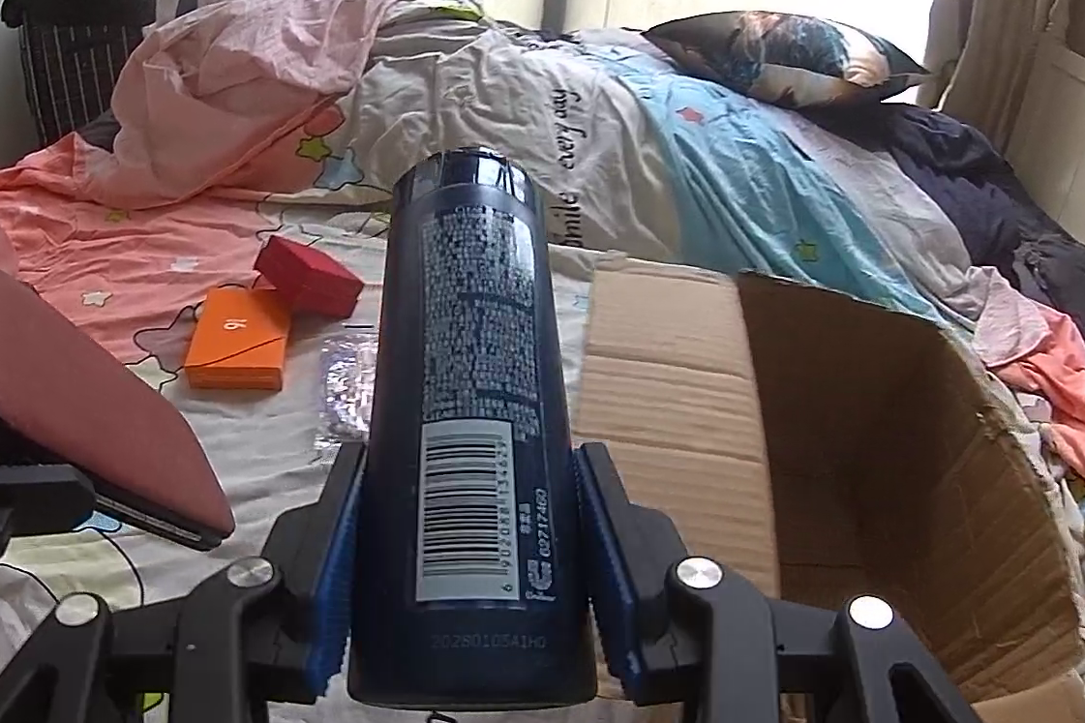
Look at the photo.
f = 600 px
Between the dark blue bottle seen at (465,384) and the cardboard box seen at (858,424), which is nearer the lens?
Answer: That's the dark blue bottle.
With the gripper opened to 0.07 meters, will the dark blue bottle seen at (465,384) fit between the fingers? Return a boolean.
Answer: True
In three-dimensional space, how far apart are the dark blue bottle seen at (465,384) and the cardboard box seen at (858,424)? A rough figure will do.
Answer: Roughly 15 inches.
